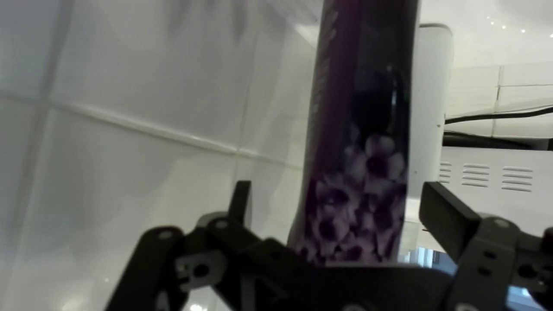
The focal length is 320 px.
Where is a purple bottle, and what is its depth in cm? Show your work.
Location: (348, 221)
Edge pixels: (308, 123), (408, 138)
Apparent span = √((408 − 308)² + (138 − 123)²) = 101 px
True span ≈ 4.3 cm
Distance = focal length × true span / apparent span = 320 × 4.3 / 101 = 13.6 cm
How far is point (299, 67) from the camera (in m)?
0.265
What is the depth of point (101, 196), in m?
0.137
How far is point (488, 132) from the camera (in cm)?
47.6
